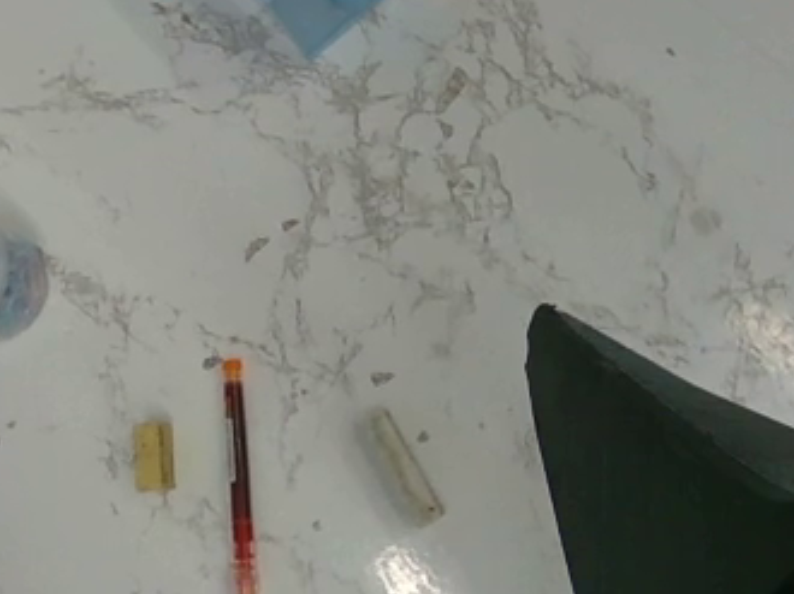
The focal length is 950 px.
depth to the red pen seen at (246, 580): 43.9 centimetres.
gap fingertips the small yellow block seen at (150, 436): 32.1 centimetres.
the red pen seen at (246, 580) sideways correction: Left by 0.6 centimetres.
